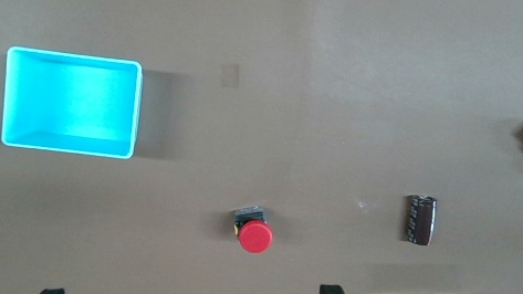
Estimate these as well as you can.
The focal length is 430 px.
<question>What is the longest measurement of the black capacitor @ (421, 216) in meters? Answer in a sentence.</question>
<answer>I'd say 0.064 m.</answer>
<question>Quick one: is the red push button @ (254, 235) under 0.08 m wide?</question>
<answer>Yes.</answer>
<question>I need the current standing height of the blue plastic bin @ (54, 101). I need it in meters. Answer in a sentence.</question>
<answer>It stands 0.062 m high.</answer>
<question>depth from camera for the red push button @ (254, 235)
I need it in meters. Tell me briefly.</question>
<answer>0.497 m.</answer>
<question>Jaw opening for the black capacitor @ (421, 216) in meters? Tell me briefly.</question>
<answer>Approximately 0.034 m.</answer>
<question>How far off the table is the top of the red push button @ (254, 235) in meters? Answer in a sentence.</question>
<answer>It reaches 0.072 m.</answer>
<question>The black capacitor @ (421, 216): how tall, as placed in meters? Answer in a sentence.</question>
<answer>It's 0.023 m tall.</answer>
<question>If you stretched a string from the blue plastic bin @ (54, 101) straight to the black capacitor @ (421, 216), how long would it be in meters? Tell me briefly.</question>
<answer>0.498 m</answer>
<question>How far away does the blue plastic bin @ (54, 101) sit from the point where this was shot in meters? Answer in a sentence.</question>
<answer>It's roughly 0.537 m from the lens.</answer>
